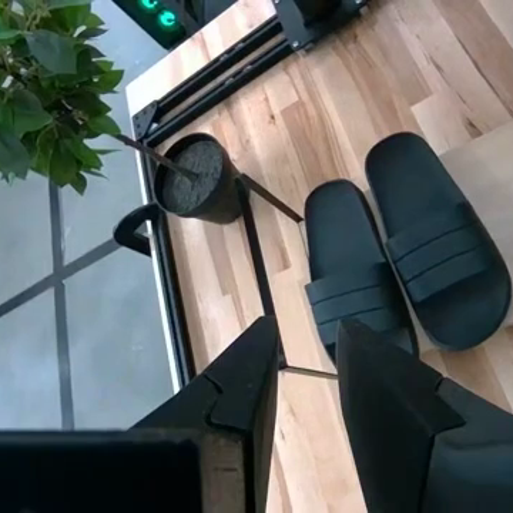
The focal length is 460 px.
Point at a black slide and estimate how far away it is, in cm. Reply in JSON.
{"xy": [451, 268], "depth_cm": 43.2}
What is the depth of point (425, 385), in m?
0.07
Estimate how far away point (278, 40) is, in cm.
74.8
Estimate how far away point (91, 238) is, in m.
2.28
